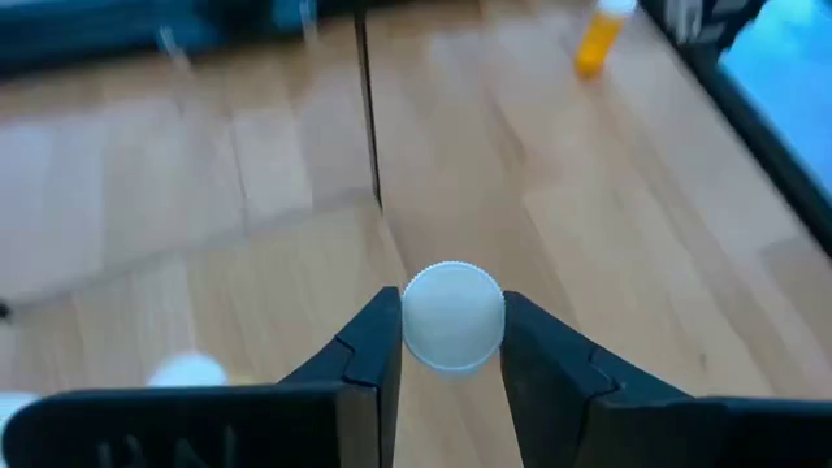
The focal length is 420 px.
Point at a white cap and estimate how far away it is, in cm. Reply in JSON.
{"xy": [451, 299], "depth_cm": 10.4}
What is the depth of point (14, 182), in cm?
30.1
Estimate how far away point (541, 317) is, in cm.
8.5
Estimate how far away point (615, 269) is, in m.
0.28
